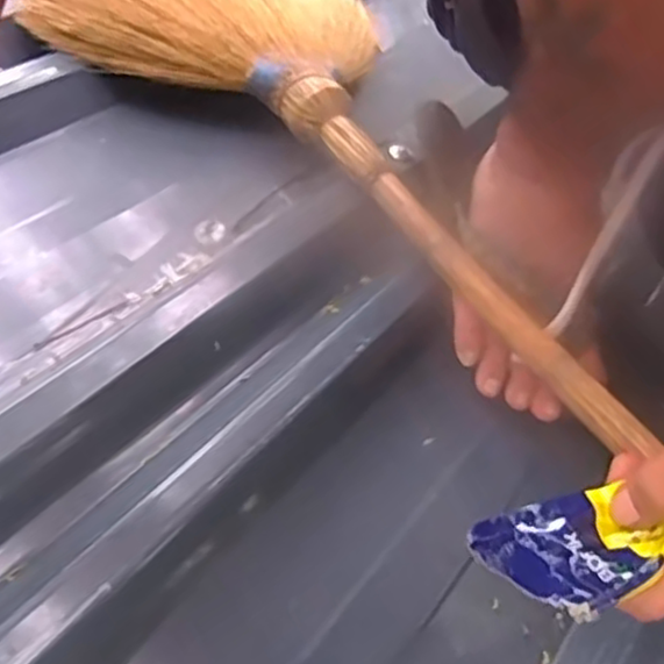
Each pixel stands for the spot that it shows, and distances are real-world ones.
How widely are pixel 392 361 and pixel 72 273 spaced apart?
0.207 meters

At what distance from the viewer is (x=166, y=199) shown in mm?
542

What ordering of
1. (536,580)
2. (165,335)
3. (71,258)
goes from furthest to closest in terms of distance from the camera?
(71,258) → (165,335) → (536,580)

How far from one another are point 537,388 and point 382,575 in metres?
0.159

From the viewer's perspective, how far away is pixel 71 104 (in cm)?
57.1

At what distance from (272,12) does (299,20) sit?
0.024 m

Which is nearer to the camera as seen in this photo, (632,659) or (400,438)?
(632,659)

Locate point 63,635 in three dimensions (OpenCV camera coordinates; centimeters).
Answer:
(-11.4, 12.9, 32.5)

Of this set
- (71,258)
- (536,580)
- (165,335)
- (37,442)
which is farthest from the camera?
(71,258)

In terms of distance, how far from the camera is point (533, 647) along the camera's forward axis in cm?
40.1

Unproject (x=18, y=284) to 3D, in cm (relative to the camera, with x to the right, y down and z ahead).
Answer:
(-19.0, -2.9, 46.8)

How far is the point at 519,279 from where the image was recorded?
0.517 m

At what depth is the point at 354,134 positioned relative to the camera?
1.778 feet

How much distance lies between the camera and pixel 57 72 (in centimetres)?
57.3

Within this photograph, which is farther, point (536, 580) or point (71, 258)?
point (71, 258)

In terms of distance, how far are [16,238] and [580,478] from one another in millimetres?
384

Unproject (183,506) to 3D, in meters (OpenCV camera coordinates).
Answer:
(-0.072, 0.084, 0.373)

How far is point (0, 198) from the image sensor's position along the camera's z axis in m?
0.505

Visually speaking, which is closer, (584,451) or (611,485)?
(611,485)

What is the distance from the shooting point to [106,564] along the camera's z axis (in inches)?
13.67

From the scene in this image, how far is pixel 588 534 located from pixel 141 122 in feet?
1.429

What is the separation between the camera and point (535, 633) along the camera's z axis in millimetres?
406

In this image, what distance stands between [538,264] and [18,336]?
32.7 centimetres
